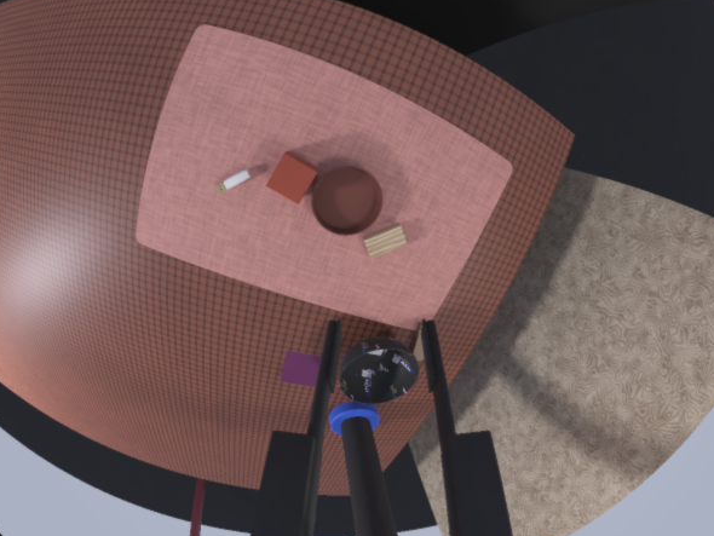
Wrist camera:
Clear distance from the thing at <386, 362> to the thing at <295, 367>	37 mm
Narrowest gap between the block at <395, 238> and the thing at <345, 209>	12 mm
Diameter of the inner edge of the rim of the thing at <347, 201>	75 mm
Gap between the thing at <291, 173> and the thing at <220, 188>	23 mm
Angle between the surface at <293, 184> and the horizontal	0°
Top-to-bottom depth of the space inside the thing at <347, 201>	12 mm
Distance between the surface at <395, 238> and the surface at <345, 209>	67 mm
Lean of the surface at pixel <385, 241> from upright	90°
